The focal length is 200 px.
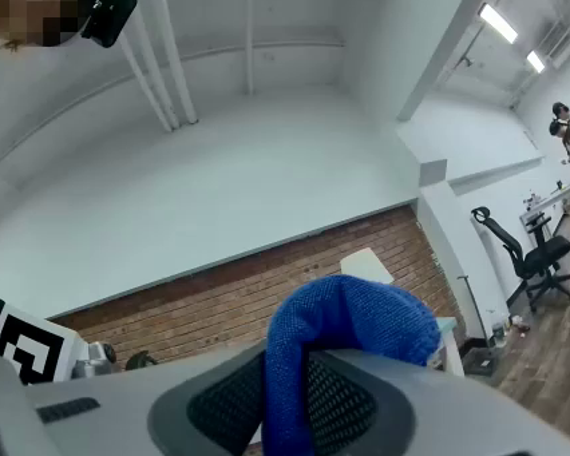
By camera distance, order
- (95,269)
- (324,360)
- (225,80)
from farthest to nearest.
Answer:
(225,80)
(95,269)
(324,360)

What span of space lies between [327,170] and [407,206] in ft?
2.762

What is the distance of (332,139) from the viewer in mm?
1785

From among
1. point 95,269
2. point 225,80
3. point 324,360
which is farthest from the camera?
point 225,80

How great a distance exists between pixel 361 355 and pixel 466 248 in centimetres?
200.0

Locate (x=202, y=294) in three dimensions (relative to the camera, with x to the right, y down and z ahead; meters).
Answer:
(-0.566, 0.453, 1.280)

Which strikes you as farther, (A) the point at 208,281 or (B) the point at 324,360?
(A) the point at 208,281

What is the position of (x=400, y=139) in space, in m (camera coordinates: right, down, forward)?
(1.019, -0.799, 1.603)

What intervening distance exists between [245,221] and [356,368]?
1.352m

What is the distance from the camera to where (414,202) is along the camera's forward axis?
1.681 m

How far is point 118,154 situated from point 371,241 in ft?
7.893

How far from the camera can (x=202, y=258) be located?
49.23 inches

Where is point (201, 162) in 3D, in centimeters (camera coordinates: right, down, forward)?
(-68.0, -54.5, 156.7)

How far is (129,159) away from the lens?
153.9 centimetres

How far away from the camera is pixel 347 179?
1606mm

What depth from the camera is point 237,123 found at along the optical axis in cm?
178.4

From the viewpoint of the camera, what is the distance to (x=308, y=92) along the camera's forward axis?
2094 millimetres

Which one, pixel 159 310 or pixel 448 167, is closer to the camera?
pixel 159 310

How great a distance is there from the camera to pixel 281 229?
54.27 inches

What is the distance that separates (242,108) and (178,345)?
2140mm

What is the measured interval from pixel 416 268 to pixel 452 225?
50.9cm

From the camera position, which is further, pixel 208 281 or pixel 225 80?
pixel 225 80

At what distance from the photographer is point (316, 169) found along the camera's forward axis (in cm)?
162.0
